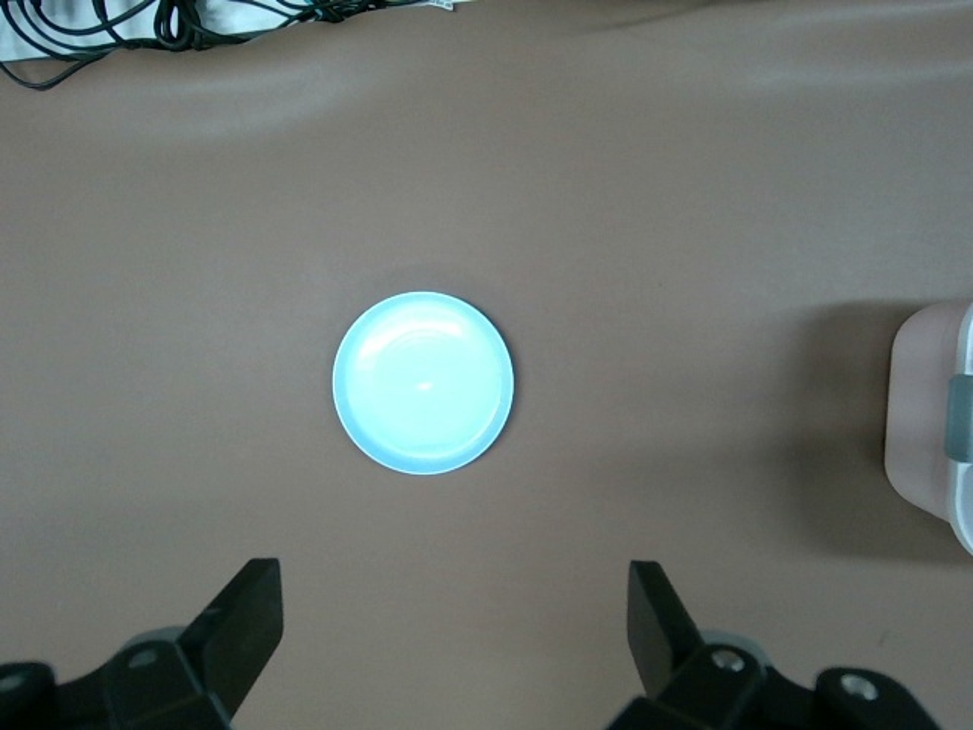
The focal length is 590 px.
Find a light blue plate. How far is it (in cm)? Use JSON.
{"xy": [423, 371], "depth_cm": 60.7}
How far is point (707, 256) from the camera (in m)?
0.586
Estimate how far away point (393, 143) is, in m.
0.608
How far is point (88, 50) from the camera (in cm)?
62.5
